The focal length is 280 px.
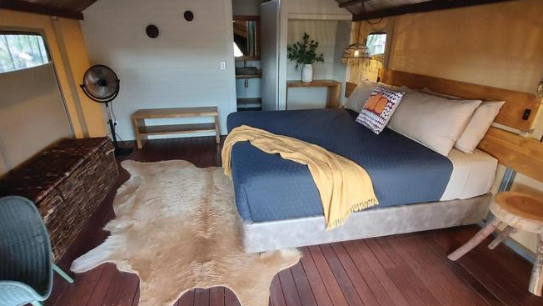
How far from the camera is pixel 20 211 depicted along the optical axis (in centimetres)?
133

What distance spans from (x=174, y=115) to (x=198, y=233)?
218 cm

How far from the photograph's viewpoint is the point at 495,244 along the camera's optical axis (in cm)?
199

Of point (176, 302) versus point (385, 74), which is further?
point (385, 74)

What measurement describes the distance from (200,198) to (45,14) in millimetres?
2360

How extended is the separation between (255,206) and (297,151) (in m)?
0.54

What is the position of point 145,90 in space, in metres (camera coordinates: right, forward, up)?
(-1.86, 4.02, 0.92)

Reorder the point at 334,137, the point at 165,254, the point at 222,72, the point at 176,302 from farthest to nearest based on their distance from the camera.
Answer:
the point at 222,72, the point at 334,137, the point at 165,254, the point at 176,302

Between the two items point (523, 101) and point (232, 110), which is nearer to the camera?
point (523, 101)

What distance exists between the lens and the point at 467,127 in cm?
219

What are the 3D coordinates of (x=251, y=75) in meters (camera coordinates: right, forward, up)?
(-0.42, 5.55, 1.55)

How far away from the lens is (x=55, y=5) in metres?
2.84

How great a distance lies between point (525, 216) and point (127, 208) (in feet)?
9.55

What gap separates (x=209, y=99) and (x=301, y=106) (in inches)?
73.4

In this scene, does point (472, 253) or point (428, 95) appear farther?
point (428, 95)

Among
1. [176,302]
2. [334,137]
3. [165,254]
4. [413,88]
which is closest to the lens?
[176,302]

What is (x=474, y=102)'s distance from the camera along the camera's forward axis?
217 centimetres

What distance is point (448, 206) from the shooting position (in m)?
2.11

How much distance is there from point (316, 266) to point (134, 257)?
51.0 inches

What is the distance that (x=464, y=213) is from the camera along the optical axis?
7.15 ft

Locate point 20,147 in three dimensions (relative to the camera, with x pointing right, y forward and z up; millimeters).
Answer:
(-2068, 2211, 48)

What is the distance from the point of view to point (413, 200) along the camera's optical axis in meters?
2.02

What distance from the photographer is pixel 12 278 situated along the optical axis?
4.02 ft
